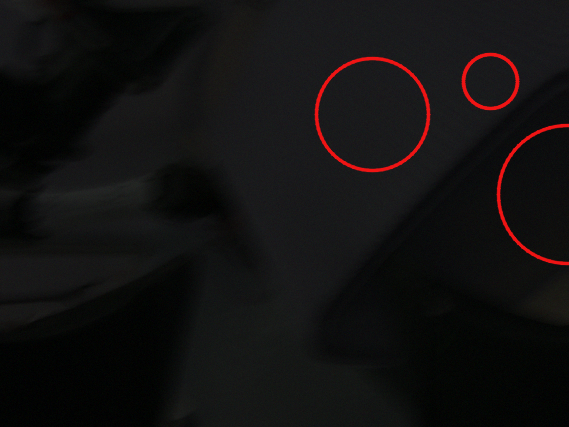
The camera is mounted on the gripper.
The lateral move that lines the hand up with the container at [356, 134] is 3cm right.
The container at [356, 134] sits 15cm from the camera.
